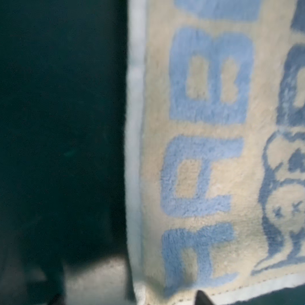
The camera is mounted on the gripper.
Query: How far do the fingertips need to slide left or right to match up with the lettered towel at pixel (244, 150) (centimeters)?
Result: Right: 6.0 cm
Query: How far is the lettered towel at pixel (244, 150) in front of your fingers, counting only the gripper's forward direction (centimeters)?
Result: 3.3 cm
